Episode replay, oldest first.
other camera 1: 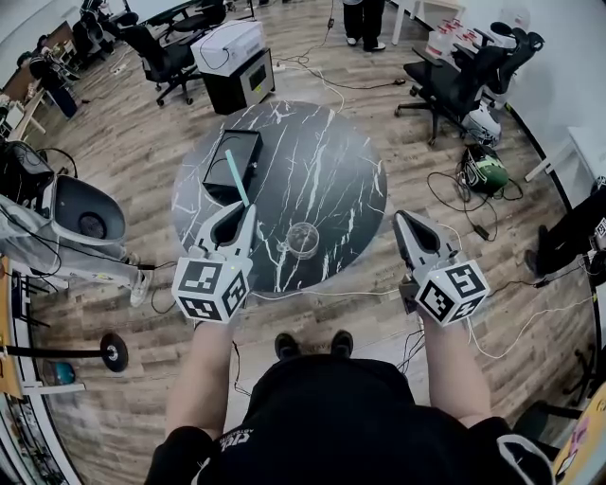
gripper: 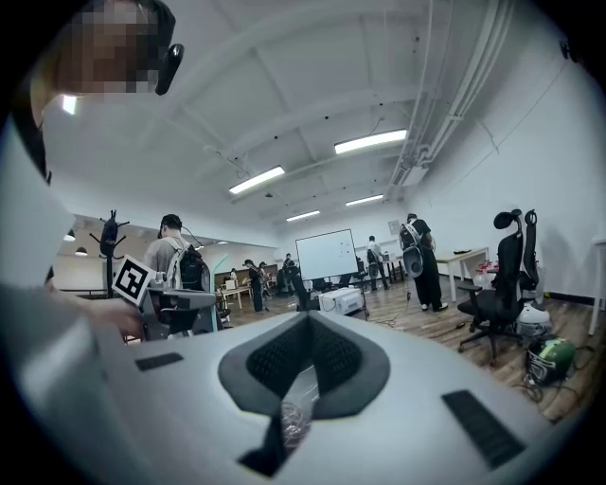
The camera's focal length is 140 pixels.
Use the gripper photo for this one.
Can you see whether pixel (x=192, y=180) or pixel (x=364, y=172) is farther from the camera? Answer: Pixel (x=364, y=172)
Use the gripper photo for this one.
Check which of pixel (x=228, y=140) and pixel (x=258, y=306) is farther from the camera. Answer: Pixel (x=258, y=306)
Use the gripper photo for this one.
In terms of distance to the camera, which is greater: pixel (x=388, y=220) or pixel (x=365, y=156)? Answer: Pixel (x=388, y=220)
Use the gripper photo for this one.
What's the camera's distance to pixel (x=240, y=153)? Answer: 2.60 m
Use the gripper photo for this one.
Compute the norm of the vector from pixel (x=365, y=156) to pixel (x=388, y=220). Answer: 2.81 m
